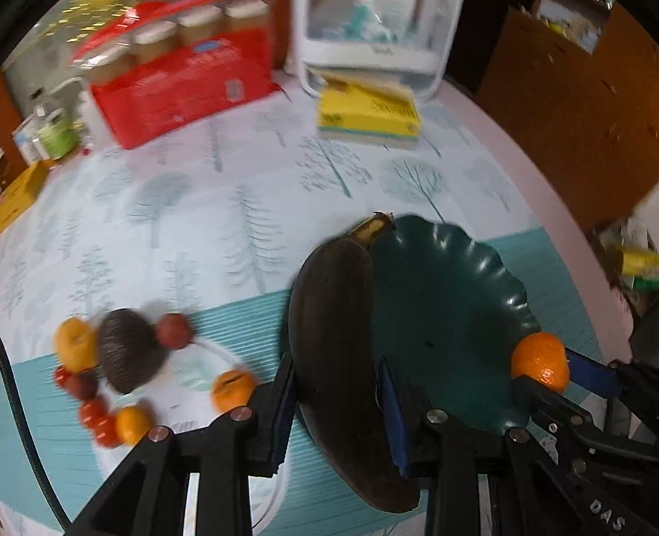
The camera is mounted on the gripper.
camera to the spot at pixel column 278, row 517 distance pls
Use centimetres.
15.2
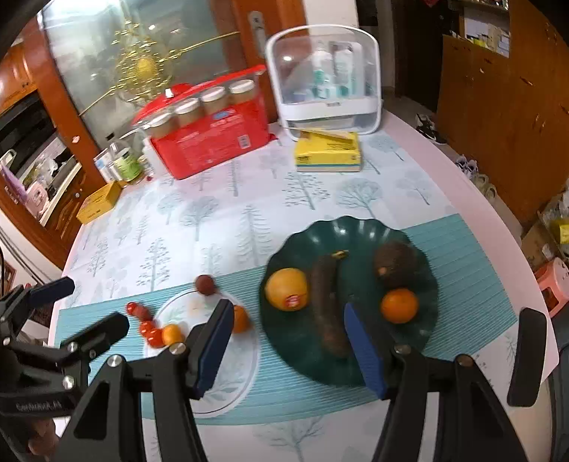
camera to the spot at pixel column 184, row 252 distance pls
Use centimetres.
39.2
